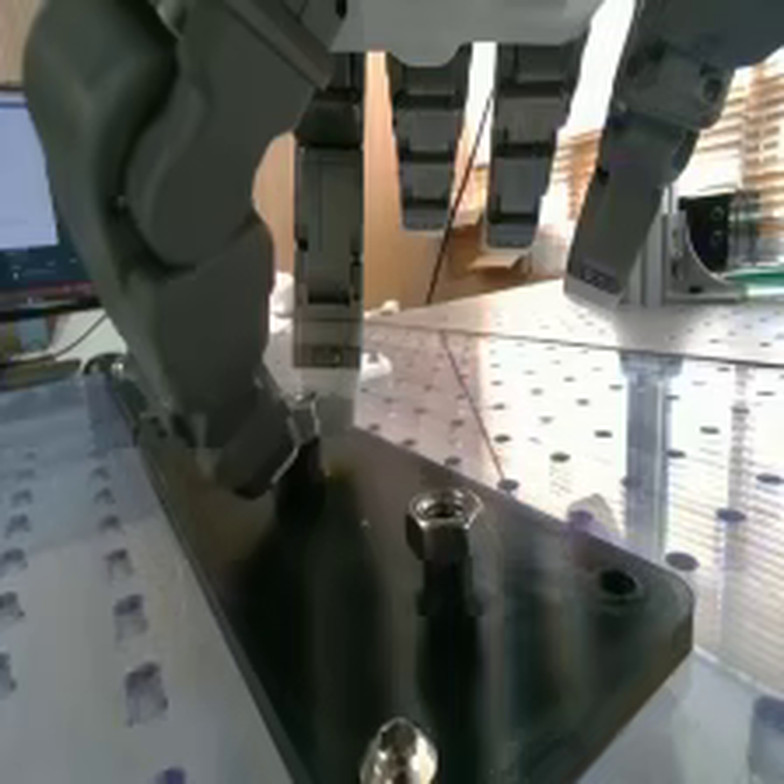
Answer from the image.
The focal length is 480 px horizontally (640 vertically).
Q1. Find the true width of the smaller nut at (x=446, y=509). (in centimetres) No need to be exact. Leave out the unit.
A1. 1

